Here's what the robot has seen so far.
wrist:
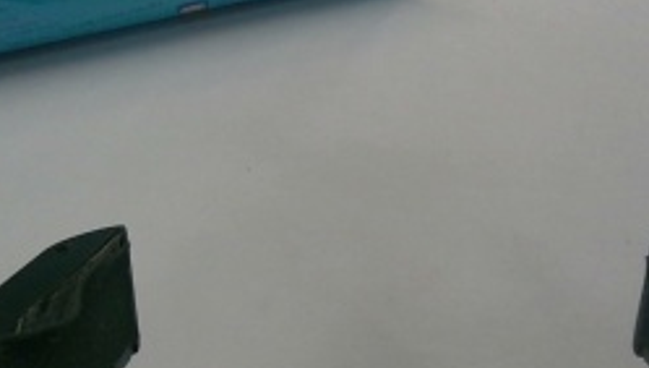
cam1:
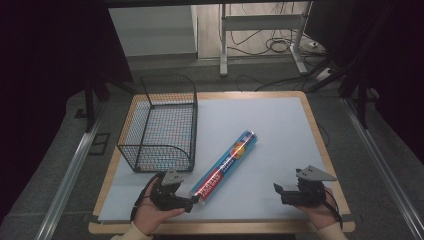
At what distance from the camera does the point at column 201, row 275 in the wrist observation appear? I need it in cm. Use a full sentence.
The point at column 201, row 275 in the wrist observation appears at a camera distance of 15.8 centimetres.

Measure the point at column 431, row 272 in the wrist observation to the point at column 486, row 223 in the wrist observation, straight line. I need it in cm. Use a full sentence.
Going straight from the point at column 431, row 272 in the wrist observation to the point at column 486, row 223 in the wrist observation covers 2.5 centimetres.

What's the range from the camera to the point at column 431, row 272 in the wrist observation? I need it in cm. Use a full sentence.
The image puts the point at column 431, row 272 in the wrist observation at a depth of 15.8 centimetres.

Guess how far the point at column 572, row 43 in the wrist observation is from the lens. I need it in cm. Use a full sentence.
Measured from the camera, the point at column 572, row 43 in the wrist observation is 22.0 centimetres away.

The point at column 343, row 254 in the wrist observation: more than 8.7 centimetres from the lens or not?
Yes.

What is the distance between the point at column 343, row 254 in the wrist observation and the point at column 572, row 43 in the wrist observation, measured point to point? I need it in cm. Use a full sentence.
The 3D distance between the point at column 343, row 254 in the wrist observation and the point at column 572, row 43 in the wrist observation comes to 13.1 centimetres.

